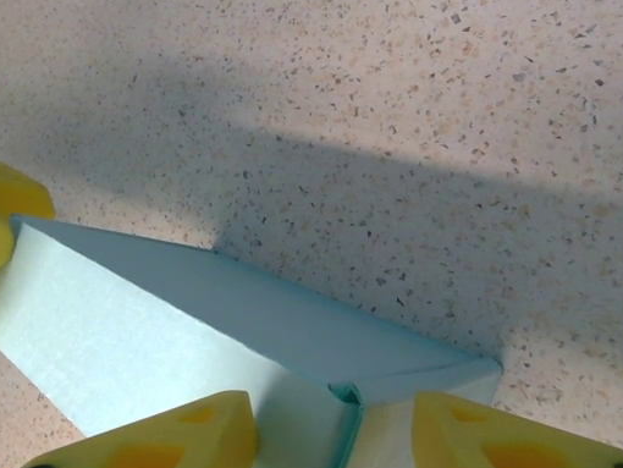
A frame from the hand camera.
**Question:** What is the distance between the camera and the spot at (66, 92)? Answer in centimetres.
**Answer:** Approx. 38.0 cm.

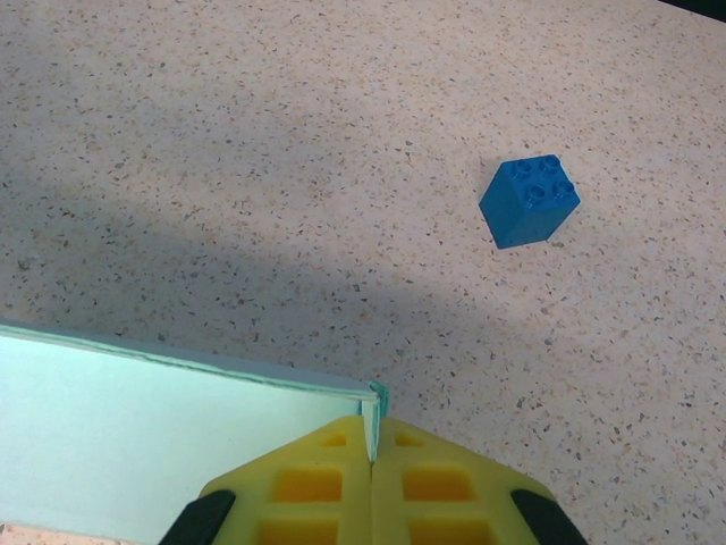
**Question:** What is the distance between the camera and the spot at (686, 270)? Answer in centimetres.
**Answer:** Approx. 25.6 cm.

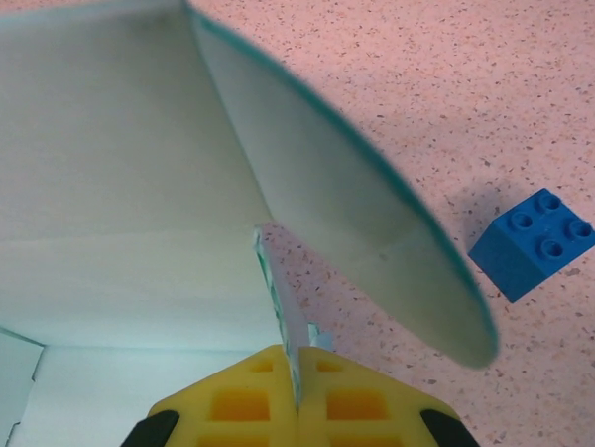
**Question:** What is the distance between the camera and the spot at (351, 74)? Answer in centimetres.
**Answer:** Approx. 27.5 cm.

